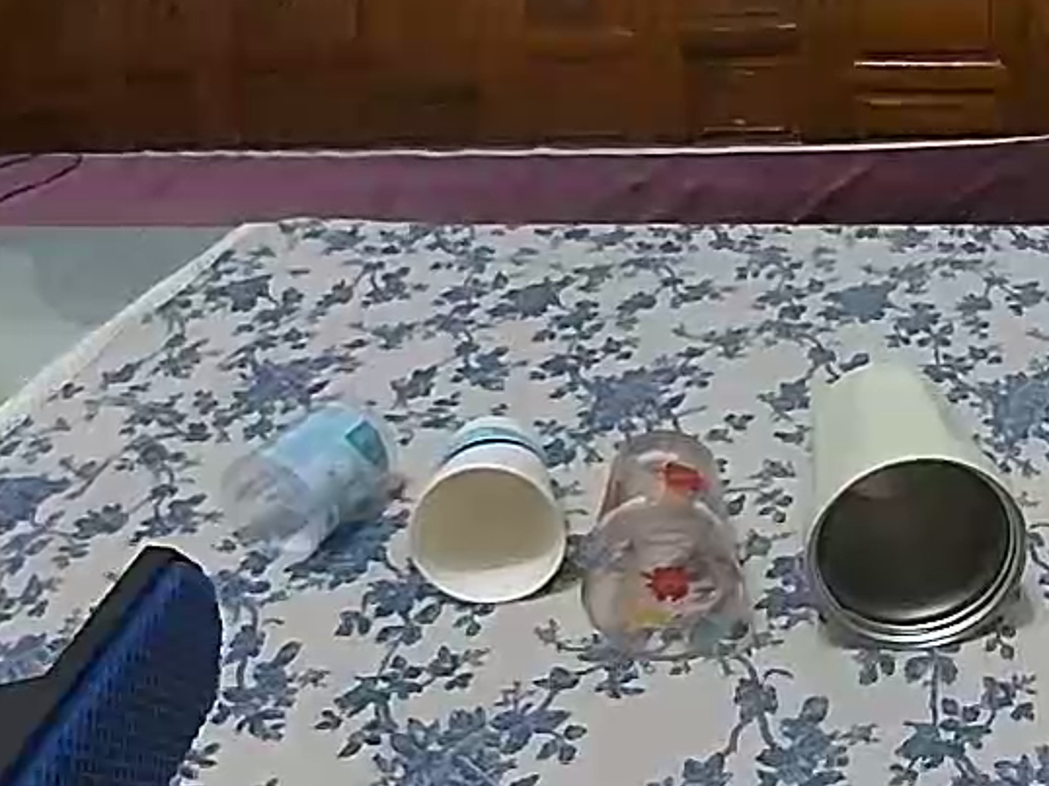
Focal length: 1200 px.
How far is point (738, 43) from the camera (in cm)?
160.7
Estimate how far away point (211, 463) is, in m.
0.66
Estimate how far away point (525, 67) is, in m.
1.67
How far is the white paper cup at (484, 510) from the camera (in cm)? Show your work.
True size ≈ 6.8 cm
Opposite edges: (412, 510), (560, 510)
Apparent size = 560 - 412 = 148 px
Depth = focal length · true size / apparent size = 1200 · 6.8 / 148 = 55.1 cm
